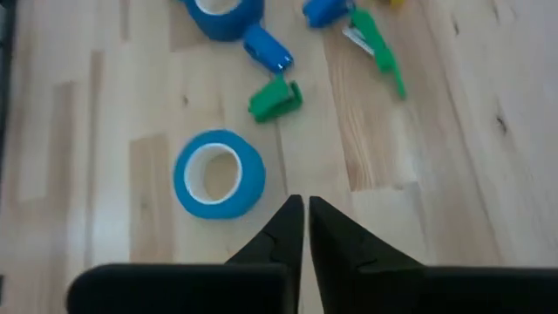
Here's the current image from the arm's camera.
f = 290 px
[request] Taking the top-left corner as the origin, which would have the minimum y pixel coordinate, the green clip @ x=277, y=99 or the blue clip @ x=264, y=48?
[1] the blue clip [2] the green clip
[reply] 1
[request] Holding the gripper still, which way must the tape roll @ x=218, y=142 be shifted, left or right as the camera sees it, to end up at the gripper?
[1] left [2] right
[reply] 2
